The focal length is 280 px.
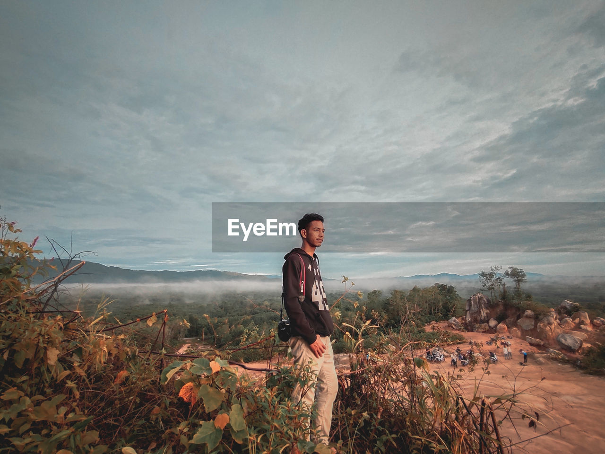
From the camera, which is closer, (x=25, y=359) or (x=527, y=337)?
(x=25, y=359)

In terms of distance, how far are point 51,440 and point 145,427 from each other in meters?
0.60

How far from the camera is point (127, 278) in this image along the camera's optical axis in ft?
19.9

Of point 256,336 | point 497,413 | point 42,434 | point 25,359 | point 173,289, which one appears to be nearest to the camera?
point 42,434

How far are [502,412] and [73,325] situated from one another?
6.41m

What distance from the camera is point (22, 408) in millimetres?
1182

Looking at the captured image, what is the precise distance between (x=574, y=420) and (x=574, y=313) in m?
7.39

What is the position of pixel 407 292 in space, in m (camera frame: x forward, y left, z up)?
(11.33, -4.28, -2.68)

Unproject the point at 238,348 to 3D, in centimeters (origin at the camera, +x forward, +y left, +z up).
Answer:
(225, 52, -98)

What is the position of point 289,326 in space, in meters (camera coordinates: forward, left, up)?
(2.65, 0.12, -0.94)

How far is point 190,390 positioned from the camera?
1394 mm

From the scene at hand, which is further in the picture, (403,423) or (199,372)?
(403,423)

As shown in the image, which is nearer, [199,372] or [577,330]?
[199,372]

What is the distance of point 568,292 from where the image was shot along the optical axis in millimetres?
11344

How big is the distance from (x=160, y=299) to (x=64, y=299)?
11.5m

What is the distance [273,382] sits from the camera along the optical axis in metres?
2.08

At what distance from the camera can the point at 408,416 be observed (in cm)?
206

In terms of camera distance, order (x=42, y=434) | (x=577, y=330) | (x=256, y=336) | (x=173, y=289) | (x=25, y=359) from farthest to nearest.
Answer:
(x=173, y=289)
(x=577, y=330)
(x=256, y=336)
(x=25, y=359)
(x=42, y=434)

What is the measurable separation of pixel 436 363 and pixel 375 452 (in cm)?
737

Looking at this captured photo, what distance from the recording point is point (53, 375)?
151cm

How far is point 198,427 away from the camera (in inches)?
55.7

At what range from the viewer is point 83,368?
1661 millimetres

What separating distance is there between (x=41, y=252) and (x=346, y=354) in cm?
954
